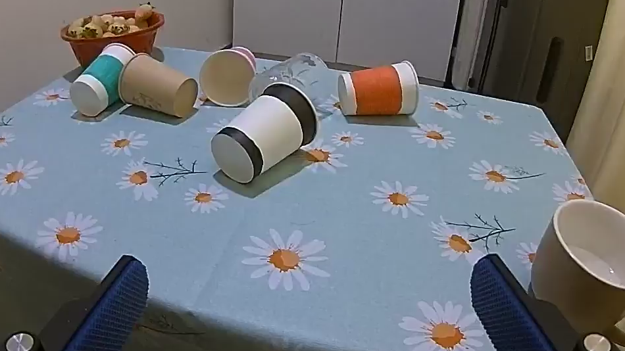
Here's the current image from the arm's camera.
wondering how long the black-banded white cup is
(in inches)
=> ~4.3 in
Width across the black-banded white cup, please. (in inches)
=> ~2.3 in
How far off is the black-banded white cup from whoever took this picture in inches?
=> ~14.3 in
